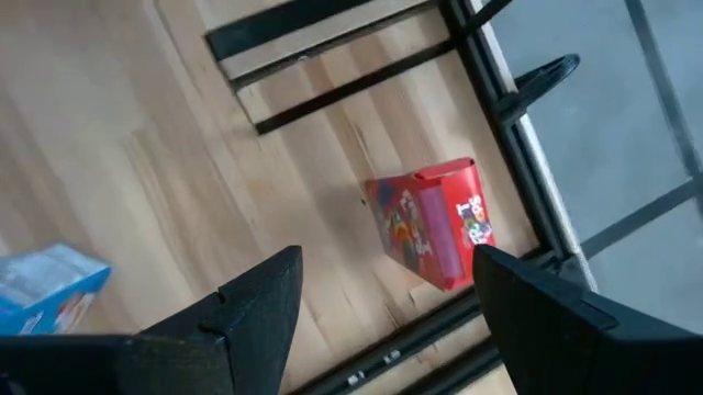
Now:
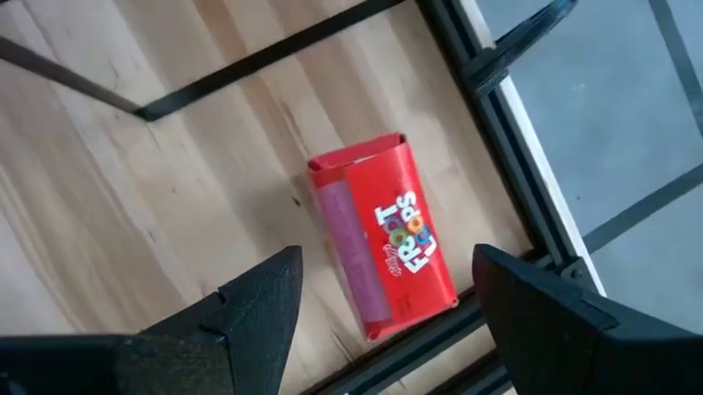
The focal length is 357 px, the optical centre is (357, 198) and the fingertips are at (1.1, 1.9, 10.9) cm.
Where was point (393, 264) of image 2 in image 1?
[466, 240]
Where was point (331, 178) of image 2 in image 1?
[429, 184]
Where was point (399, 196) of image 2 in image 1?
[470, 198]
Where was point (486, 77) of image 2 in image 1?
[510, 114]
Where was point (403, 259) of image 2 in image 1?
[472, 238]
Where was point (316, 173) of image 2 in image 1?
[420, 181]
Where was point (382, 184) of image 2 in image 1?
[461, 190]
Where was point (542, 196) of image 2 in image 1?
[549, 206]
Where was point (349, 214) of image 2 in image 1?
[439, 208]
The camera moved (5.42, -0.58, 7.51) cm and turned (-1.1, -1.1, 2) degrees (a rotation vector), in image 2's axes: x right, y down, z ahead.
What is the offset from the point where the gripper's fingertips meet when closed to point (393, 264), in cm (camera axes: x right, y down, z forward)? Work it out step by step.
In image 1: (466, 240)
Lens distortion: small
With the camera's turn undone = (466, 240) rotated by (1.1, 1.1, -2) degrees = (475, 229)
Disparity in x = 475 - 393 = 82 px
Pixels from centre = 475 - 357 = 118 px
Depth = (focal length * move right - pixels from centre * move ahead) / disparity = (357 * 5.42 - 118 * 7.51) / 82 = (1934.94 - 886.18) / 82 = 1048.76 / 82 = 12.8 cm
Right of the camera = (x - centre x) * depth / focal length = (393 - 357) * 12.8 / 357 = 1.3 cm
Down from the camera = (y - centre y) * depth / focal length = (264 - 198) * 12.8 / 357 = 2.4 cm
From the fingertips = (right, down, depth) - fingertips = (1.3, 2.4, 12.8) - (1.1, 1.9, 10.9) = (0.2, 0.5, 1.9) cm
Is that point where the fingertips would close? maybe
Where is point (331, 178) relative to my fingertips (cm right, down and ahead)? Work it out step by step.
In image 1: (429, 184)
Lens distortion: small
With the camera's turn undone = (429, 184) rotated by (1.1, 1.1, -2) degrees = (436, 174)
Disparity in x = 436 - 331 = 105 px
Pixels from centre = 436 - 357 = 79 px
Depth = (focal length * move right - pixels from centre * move ahead) / disparity = (357 * 5.42 - 79 * 7.51) / 105 = (1934.94 - 593.29) / 105 = 1341.65 / 105 = 12.8 cm
Right of the camera = (x - centre x) * depth / focal length = (331 - 357) * 12.8 / 357 = -0.9 cm
Down from the camera = (y - centre y) * depth / focal length = (178 - 198) * 12.8 / 357 = -0.7 cm
From the fingertips = (right, down, depth) - fingertips = (-0.9, -0.7, 12.8) - (1.1, 1.9, 10.9) = (-2.0, -2.6, 1.9) cm
Is that point where the fingertips would close? no
